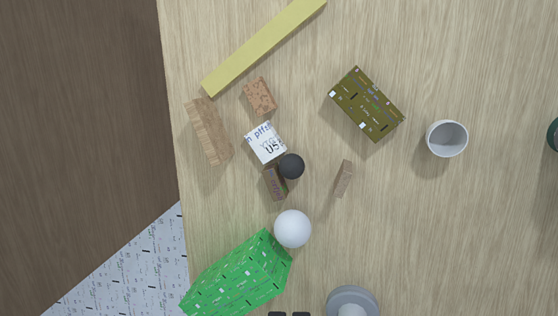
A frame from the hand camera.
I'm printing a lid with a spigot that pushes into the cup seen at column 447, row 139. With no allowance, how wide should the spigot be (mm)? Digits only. 44
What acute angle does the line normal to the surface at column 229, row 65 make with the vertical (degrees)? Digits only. 0
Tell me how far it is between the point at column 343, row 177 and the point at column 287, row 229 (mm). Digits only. 117
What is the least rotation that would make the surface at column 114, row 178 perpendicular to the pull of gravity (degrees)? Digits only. 90
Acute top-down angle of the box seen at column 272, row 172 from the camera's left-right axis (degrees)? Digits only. 69
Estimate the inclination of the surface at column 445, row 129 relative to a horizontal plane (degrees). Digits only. 0
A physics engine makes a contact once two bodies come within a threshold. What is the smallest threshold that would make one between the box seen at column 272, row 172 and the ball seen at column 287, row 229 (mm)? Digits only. 21
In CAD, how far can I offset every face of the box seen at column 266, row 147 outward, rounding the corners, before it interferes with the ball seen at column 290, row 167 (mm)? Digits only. 4
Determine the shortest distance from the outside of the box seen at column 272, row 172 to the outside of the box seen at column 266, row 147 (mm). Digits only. 7
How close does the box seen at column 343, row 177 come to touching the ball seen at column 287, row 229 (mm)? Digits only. 65
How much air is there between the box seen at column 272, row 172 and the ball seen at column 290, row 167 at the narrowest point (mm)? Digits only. 5
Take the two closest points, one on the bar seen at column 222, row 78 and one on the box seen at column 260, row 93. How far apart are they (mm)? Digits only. 16
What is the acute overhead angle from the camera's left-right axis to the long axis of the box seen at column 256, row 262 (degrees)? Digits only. 42
